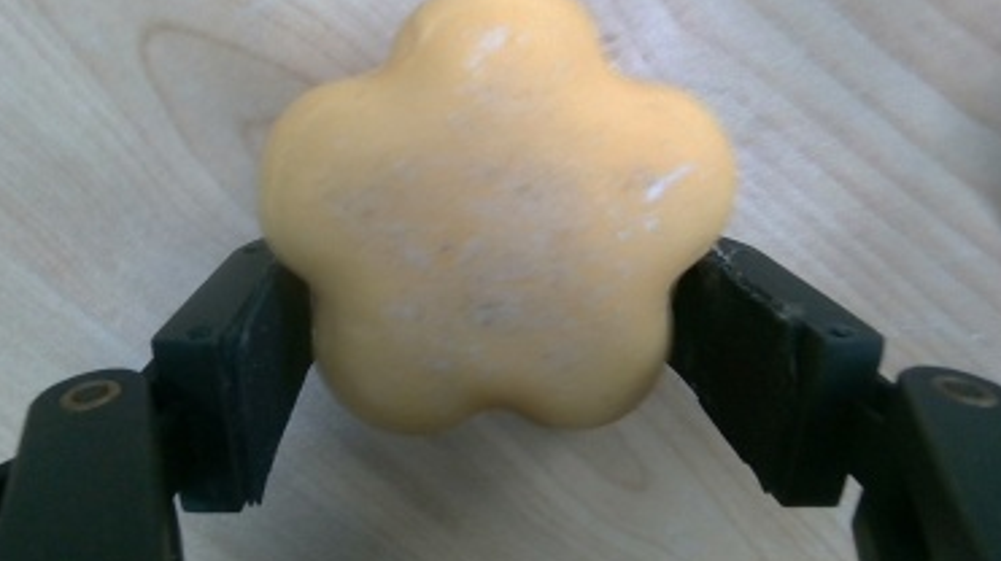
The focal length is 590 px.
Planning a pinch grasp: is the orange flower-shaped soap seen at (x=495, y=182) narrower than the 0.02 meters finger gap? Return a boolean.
False
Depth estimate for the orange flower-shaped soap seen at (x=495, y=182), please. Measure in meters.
0.070 meters
